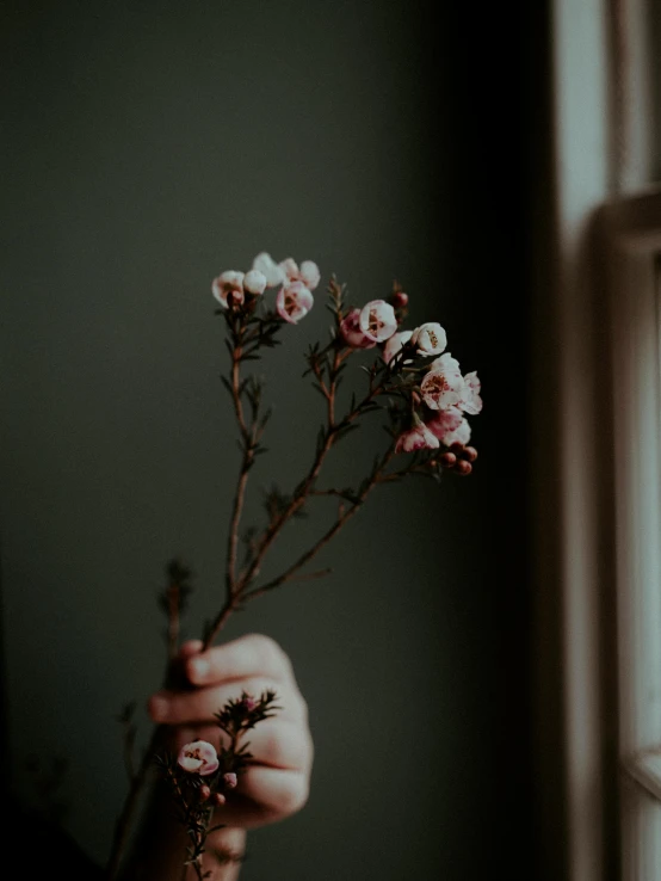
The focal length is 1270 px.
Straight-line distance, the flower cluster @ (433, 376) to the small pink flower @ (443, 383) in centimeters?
About 0.5 cm.
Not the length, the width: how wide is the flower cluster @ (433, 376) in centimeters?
About 4.6 cm.
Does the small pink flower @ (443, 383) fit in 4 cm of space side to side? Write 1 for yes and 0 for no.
1
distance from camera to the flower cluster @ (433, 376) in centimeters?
About 53.0 cm.
